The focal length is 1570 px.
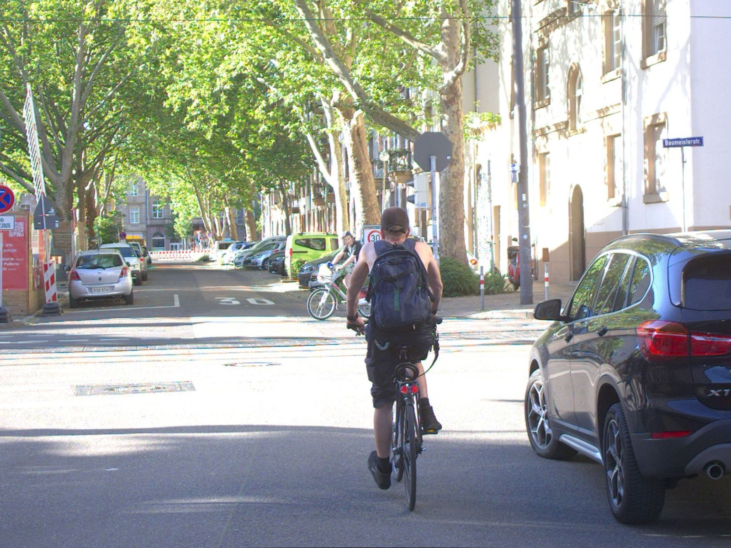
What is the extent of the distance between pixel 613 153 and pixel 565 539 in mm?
33188

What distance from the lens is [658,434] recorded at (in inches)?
321

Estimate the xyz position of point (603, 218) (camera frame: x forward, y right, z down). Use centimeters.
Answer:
(4201, 637, -147)

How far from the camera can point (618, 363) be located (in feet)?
29.0

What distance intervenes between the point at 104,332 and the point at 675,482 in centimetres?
2271

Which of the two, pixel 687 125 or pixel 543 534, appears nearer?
pixel 543 534

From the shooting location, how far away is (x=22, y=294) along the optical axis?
37.8 m

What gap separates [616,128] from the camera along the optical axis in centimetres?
4057

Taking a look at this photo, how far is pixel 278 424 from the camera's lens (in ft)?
44.7

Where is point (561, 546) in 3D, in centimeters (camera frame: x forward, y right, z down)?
(824, 103, 142)

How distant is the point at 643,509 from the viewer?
8573 millimetres

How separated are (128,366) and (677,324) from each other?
13340 millimetres

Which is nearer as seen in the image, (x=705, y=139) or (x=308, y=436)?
(x=308, y=436)

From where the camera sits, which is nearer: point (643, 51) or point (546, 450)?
point (546, 450)

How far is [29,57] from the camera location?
76.9 m

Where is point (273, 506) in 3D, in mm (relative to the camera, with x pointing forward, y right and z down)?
(9313, -547, 1375)

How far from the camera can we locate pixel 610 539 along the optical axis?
27.8 feet

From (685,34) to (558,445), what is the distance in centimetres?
2511

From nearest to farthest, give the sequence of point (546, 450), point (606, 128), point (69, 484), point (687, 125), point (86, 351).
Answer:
1. point (69, 484)
2. point (546, 450)
3. point (86, 351)
4. point (687, 125)
5. point (606, 128)

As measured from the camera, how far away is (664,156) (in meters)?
36.9

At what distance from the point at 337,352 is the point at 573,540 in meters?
14.7

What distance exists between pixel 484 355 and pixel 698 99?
47.6ft

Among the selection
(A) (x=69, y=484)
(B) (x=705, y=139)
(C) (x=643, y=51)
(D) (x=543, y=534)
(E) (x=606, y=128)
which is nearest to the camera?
(D) (x=543, y=534)
